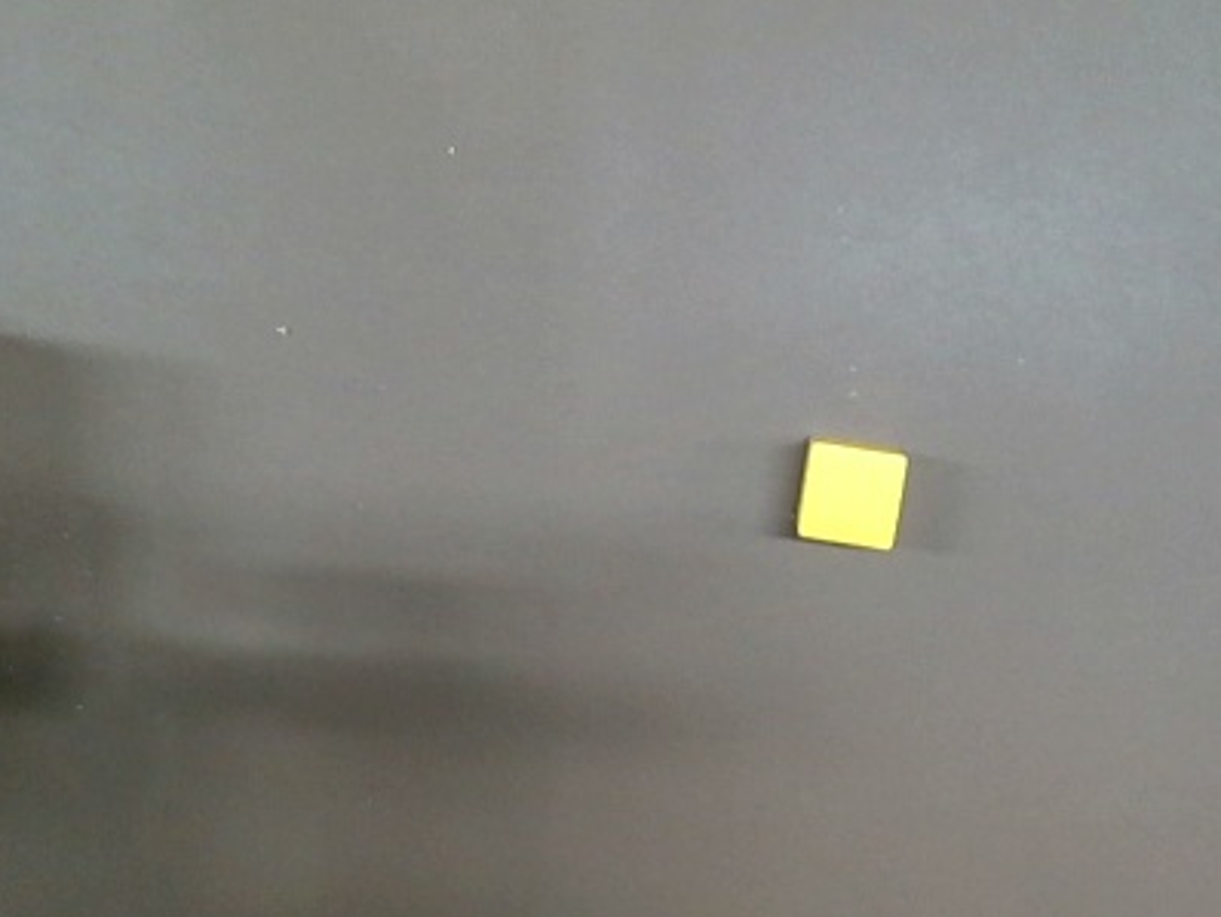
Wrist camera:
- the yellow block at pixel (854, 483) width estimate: 5.1 cm
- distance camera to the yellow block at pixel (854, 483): 61.4 cm
